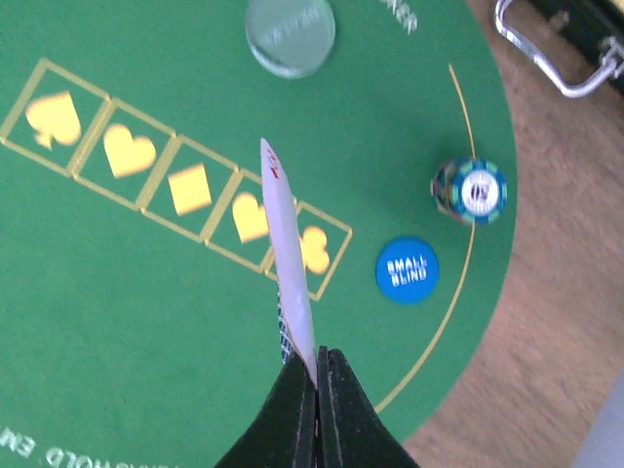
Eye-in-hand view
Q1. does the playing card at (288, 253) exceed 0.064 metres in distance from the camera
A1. yes

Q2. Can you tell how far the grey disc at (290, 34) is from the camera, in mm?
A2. 256 millimetres

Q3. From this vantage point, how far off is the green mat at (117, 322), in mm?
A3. 247 millimetres

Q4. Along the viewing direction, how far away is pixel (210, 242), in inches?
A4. 10.1 inches

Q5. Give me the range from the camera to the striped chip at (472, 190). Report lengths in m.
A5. 0.242 metres

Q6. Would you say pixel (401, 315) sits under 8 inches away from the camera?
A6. no

